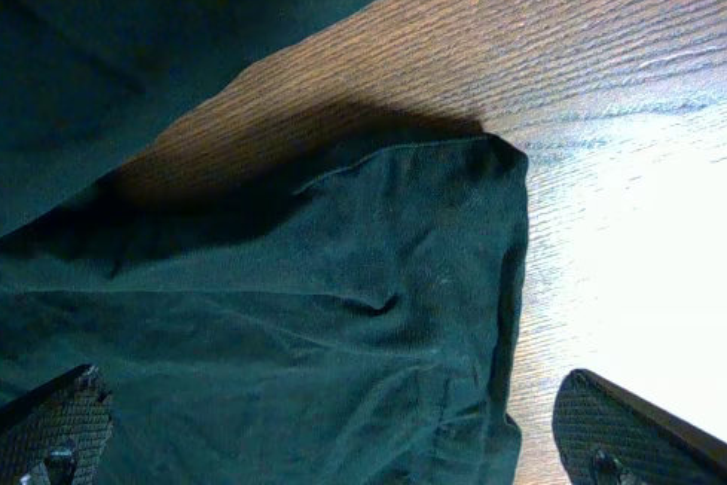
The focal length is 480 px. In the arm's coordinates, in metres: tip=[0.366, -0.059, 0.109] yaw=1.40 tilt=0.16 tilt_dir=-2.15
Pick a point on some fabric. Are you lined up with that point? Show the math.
Fabric: at (287, 314)
Going straight down, the gripper lands at: (370, 210)
Offset right in the image ~ -0.036 m
Offset up in the image ~ -0.053 m
Image right, in the arm's axes = (cos(yaw), sin(yaw)) = (cos(1.40), sin(1.40)) = (0.170, 0.985)
Image up, in the arm's axes = (-sin(yaw), cos(yaw)) = (-0.985, 0.170)
Move = offset right * image right + offset up * image up = -0.036 * (0.170, 0.985) + (-0.053) * (-0.985, 0.170) = (0.046, -0.044) m
New position = tip + move = (0.366, -0.059) + (0.046, -0.044) = (0.412, -0.103) m
Length of the move = sqrt(0.046**2 + (-0.044)**2) = 0.064 m
Lined up (within 0.02 m)? 0.064 >= 0.02, so no
